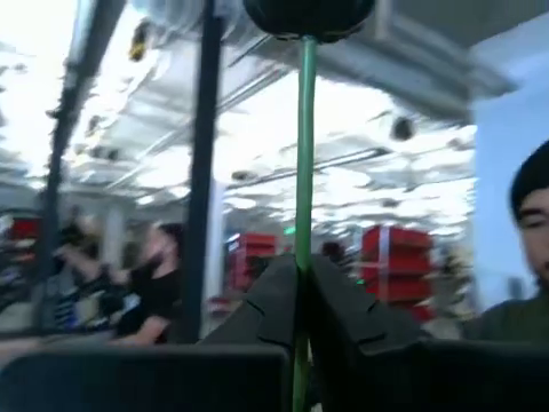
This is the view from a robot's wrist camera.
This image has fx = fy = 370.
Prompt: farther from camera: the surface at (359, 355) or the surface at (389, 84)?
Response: surface at (389, 84)

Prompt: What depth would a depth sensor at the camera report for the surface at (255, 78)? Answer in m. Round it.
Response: 3.3

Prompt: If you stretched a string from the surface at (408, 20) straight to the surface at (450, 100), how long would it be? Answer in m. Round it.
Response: 0.8

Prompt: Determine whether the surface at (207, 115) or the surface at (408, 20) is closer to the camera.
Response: surface at (207, 115)

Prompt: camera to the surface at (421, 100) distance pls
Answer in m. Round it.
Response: 3.3

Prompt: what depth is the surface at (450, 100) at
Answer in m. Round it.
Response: 3.4

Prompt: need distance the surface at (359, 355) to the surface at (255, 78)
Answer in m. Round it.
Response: 3.4

